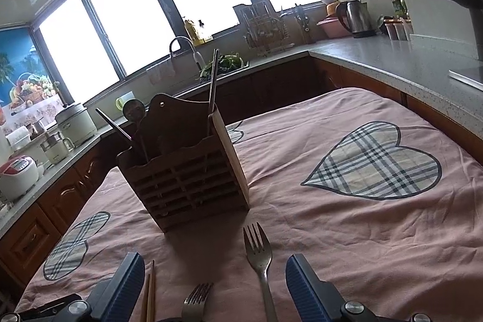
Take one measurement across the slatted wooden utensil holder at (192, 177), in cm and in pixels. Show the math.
Physical span: about 18.8 cm
Edges: (153, 98), (200, 218)
Span in the image = sqrt((200 - 153)^2 + (218 - 98)^2) = 129 px
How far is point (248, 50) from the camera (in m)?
1.647
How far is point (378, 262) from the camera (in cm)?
18.7
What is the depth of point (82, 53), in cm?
200.2
